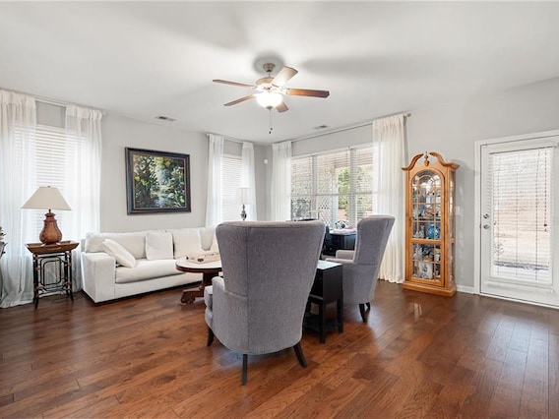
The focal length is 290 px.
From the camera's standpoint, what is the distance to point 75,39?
252cm

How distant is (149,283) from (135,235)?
897mm

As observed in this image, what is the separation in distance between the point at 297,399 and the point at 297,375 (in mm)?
269

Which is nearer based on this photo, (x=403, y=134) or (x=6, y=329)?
(x=6, y=329)

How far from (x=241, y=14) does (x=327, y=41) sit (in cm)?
81

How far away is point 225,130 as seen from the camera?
5565 millimetres

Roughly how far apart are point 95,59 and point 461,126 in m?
4.56

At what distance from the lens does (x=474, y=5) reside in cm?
218

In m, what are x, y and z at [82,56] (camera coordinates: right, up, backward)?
(-1.90, 1.47, -2.80)

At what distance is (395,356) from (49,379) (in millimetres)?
2584

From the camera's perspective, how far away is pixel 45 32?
7.97 ft

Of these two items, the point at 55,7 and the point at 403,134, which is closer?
the point at 55,7

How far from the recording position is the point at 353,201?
553 cm

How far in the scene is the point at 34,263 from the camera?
361 cm

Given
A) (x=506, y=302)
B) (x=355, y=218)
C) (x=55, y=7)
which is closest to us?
(x=55, y=7)

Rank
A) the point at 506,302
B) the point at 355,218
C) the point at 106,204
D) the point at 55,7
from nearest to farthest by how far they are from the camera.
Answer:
the point at 55,7
the point at 506,302
the point at 106,204
the point at 355,218

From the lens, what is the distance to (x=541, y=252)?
3595 mm

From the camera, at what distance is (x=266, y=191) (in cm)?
700

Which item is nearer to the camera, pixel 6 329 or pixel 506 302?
pixel 6 329

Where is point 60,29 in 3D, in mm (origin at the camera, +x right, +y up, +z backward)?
(-1803, 1478, -2391)

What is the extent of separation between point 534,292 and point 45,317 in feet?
18.8

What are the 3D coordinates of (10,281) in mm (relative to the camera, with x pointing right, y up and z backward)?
(-3370, -905, -3628)

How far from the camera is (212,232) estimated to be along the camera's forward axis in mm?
5401
